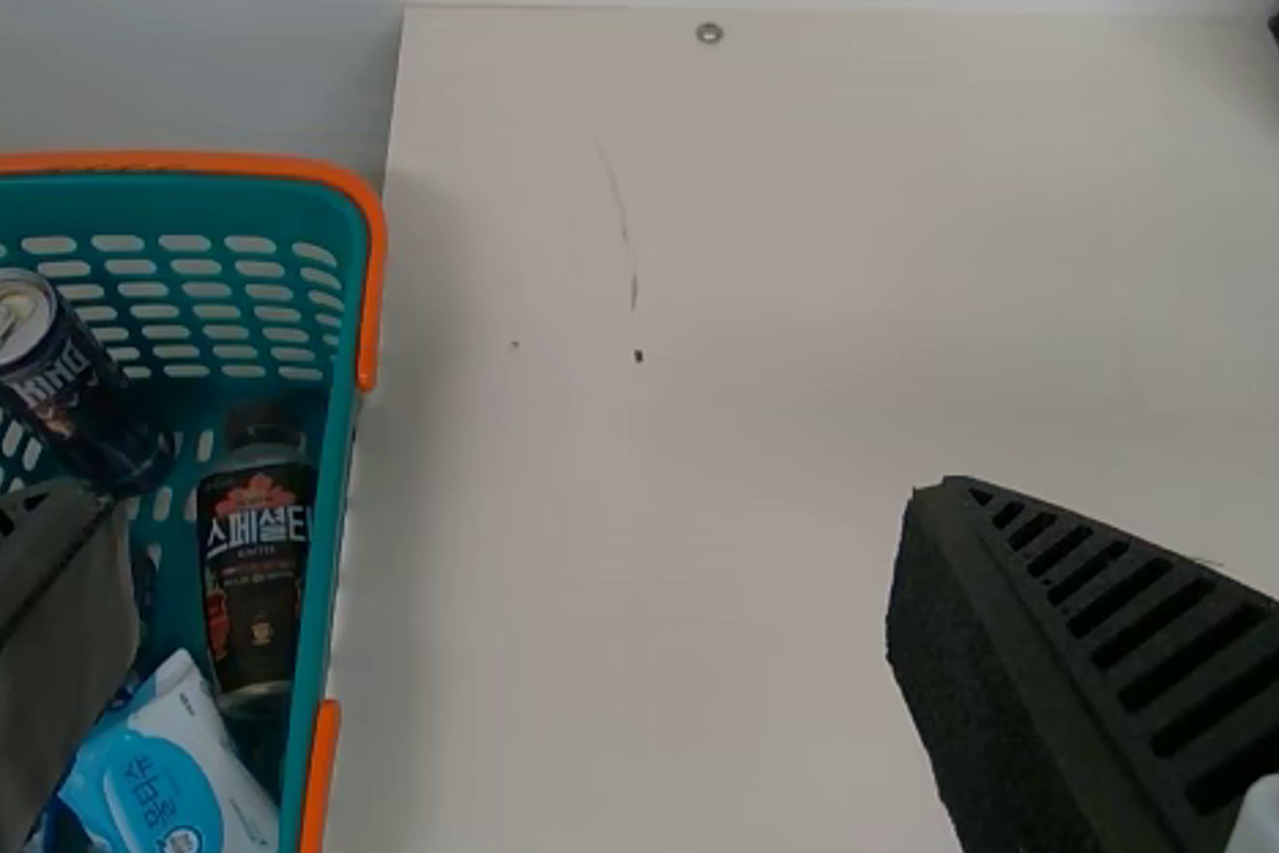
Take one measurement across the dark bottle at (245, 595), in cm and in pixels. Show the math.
Actual span ≈ 17.0 cm
Opposite edges: (234, 714), (265, 402)
Apparent span = √((265 − 234)² + (714 − 402)²) = 314 px
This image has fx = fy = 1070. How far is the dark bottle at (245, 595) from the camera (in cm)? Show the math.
Distance from the camera = focal length × actual span ÷ apparent span = 1070 × 17.0 ÷ 314 = 57.9 cm
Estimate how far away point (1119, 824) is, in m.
0.073
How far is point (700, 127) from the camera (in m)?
0.557
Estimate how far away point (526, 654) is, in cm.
43.6
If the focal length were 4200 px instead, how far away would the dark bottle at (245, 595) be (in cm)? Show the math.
Distance from the camera = focal length × actual span ÷ apparent span = 4200 × 17.0 ÷ 314 = 227.4 cm
